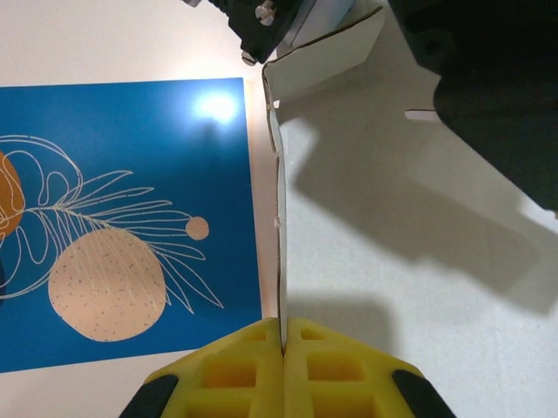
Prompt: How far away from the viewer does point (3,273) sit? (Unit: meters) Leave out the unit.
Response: 0.503

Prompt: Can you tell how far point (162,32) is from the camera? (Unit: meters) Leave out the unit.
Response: 0.515

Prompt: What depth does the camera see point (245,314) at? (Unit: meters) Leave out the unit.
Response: 0.542

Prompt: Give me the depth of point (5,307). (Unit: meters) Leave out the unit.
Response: 0.505

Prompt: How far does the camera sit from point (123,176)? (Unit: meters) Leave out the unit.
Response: 0.517

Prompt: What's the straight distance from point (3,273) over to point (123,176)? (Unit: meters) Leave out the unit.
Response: 0.226

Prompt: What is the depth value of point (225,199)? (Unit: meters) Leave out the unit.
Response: 0.533

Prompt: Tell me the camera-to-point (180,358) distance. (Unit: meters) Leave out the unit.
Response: 0.533

